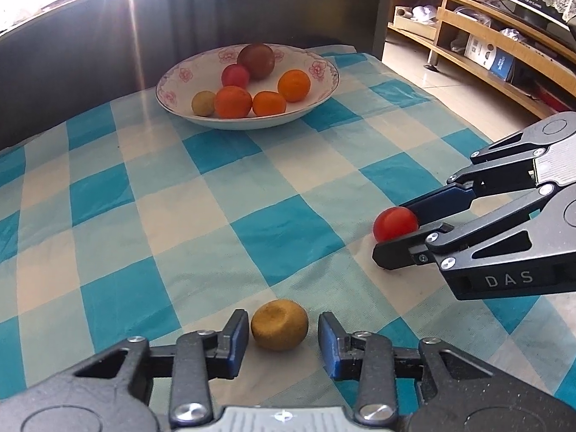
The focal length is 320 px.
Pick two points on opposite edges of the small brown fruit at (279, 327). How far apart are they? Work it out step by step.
Actual span: about 2.5 cm
Opposite edges: (279, 299), (279, 351)
Span in the image = 351 - 299 = 52 px
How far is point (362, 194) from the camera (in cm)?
22.0
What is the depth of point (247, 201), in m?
0.215
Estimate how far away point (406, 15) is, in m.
1.063
